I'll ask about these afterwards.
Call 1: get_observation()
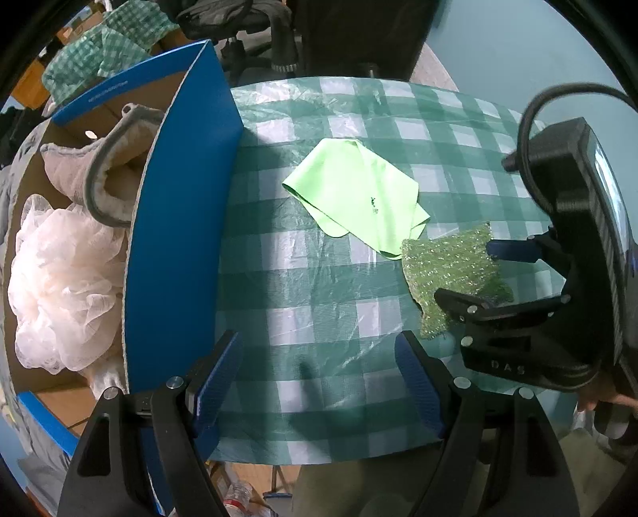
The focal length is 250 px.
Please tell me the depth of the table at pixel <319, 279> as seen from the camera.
approximately 18.7 cm

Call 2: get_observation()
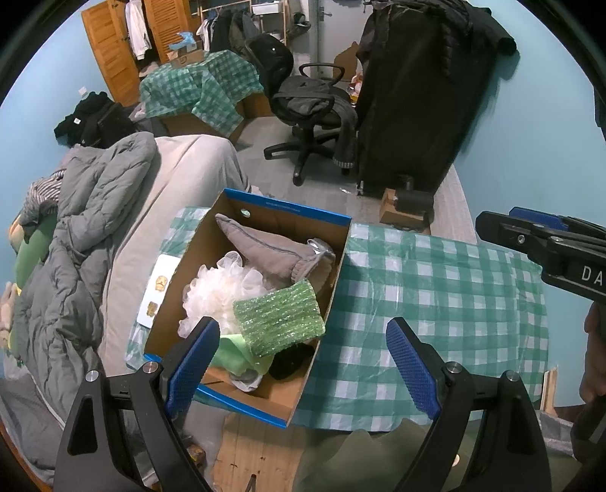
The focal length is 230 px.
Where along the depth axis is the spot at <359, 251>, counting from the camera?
approximately 43.2 cm

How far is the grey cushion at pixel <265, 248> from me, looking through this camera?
approximately 33.0 cm

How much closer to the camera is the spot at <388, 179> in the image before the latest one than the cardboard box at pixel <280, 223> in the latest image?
21.9 cm

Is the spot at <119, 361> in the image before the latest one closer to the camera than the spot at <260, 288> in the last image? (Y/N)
Y

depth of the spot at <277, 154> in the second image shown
approximately 155.9 cm

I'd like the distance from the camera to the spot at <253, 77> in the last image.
approximately 141.5 cm

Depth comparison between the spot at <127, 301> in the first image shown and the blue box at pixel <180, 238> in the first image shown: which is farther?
the blue box at pixel <180, 238> in the first image shown

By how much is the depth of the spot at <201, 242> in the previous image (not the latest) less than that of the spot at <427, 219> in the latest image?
107.1 cm

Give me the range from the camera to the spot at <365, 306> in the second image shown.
approximately 38.7 cm

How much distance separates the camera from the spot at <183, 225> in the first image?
approximately 12.3 cm

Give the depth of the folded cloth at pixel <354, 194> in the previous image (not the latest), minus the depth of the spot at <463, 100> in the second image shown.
-43.0 cm

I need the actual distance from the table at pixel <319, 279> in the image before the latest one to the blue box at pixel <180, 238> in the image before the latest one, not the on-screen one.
approximately 10.5 cm

